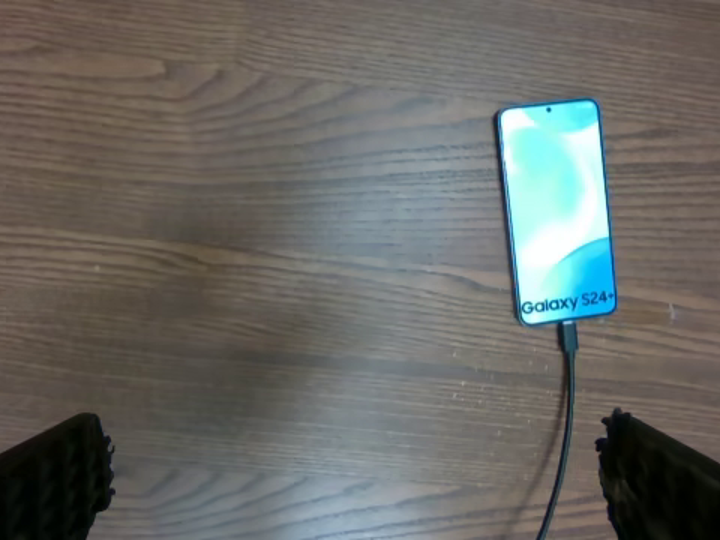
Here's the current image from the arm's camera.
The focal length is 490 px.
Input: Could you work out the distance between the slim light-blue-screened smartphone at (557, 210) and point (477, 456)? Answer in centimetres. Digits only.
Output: 19.1
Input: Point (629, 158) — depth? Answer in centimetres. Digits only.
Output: 36.7
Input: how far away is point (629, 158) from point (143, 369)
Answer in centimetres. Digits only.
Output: 38.5
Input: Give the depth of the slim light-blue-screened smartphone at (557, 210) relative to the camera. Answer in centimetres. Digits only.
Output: 35.4
